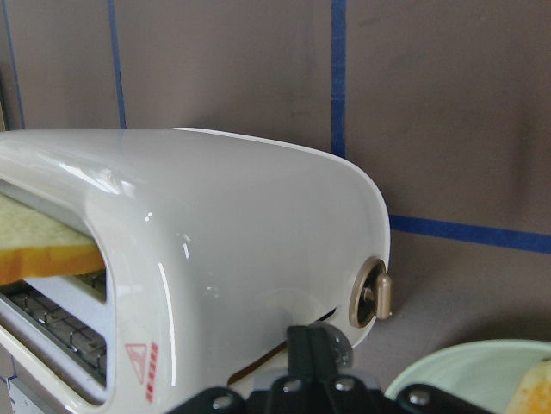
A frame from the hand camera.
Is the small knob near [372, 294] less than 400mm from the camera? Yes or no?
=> Yes
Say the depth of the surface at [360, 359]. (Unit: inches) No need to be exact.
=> Around 11in
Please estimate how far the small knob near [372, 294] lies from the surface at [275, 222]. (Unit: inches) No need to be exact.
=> Around 3in
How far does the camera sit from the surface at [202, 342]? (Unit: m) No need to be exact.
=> Around 0.13m
